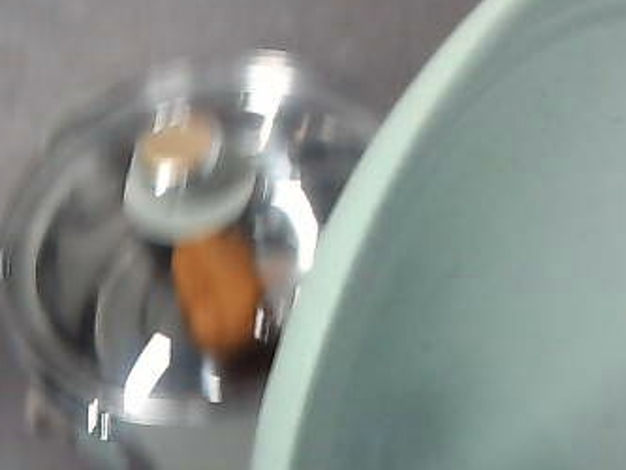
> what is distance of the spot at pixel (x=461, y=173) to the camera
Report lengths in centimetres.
13.8 cm
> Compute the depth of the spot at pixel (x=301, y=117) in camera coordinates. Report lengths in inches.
20.3 in
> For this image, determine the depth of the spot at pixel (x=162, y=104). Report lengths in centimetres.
53.0 cm
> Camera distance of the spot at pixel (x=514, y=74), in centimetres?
13.7 cm
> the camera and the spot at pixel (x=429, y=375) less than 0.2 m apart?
Yes
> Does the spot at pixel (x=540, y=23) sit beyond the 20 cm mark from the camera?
No
